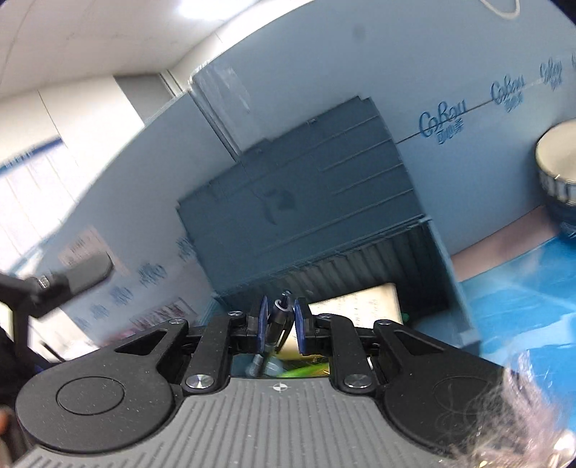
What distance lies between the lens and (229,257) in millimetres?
243

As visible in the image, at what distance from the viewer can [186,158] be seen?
0.807ft

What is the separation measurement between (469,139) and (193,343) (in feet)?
0.82

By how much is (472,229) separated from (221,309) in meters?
0.27

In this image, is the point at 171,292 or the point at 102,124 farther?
the point at 102,124

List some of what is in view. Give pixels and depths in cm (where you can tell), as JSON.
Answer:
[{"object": "metal-lidded tin", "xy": [558, 161]}, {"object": "white packet", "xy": [359, 306], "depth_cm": 18.8}, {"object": "blue mat", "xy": [521, 288]}, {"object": "dark pen", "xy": [275, 323], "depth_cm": 11.8}]

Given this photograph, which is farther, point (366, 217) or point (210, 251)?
point (210, 251)

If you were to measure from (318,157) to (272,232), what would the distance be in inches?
2.79

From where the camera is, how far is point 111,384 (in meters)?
0.05

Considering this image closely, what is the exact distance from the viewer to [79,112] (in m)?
1.91

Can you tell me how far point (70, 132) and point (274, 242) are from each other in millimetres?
2675

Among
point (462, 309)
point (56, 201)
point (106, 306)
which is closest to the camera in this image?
point (462, 309)

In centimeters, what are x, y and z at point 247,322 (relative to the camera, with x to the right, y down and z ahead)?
(-1.2, 3.2, 10.2)

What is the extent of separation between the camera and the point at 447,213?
216 millimetres

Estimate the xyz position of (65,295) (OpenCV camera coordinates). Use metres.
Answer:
(-0.101, 0.026, 0.096)

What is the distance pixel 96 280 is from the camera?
0.11 metres

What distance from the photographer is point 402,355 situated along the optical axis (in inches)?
2.53

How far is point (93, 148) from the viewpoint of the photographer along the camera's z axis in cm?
201.3
